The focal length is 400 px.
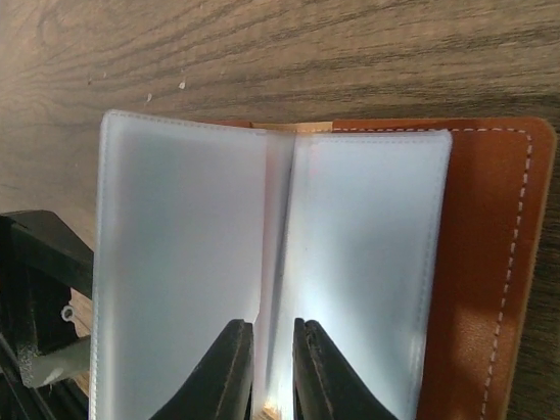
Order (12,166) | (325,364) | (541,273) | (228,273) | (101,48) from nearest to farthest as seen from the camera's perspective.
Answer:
1. (325,364)
2. (541,273)
3. (228,273)
4. (101,48)
5. (12,166)

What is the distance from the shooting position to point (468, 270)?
3.71 inches

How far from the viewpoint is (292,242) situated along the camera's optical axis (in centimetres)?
13.6

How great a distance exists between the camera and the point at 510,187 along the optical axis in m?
0.089

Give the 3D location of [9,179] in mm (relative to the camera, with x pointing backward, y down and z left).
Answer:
(-427, -34, 299)

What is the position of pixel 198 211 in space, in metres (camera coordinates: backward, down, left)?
(-0.115, 0.000, 0.024)

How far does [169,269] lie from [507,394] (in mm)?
89

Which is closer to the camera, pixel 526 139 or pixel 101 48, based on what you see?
pixel 526 139

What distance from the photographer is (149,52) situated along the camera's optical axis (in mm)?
222

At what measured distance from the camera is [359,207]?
4.32 inches

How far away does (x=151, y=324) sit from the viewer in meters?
0.111

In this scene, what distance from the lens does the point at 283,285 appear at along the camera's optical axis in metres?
0.141

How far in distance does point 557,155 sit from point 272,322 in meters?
0.100

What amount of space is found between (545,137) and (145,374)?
11.7cm

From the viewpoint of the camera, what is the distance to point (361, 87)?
0.127 m

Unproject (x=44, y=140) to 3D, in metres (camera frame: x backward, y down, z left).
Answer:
(-0.347, -0.062, 0.211)

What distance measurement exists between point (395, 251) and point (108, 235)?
0.241 feet

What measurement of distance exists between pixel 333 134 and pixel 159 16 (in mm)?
152

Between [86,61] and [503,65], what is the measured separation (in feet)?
0.932

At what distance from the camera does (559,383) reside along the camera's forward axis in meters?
0.090

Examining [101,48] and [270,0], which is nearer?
[270,0]

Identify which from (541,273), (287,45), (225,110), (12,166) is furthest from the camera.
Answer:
(12,166)

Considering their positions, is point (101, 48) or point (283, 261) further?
point (101, 48)
